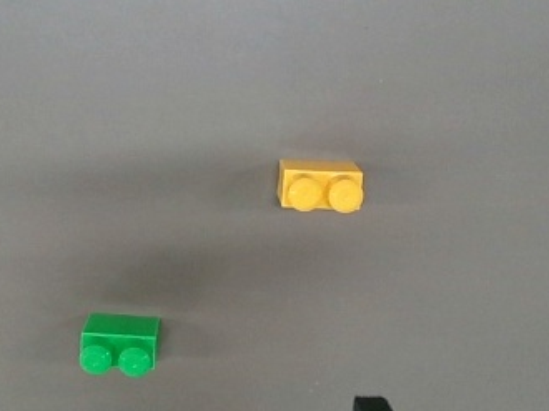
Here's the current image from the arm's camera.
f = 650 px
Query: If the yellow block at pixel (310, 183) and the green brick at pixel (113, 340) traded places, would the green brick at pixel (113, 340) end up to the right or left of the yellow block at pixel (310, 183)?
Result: Right
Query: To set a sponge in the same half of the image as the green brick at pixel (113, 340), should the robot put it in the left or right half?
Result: Left
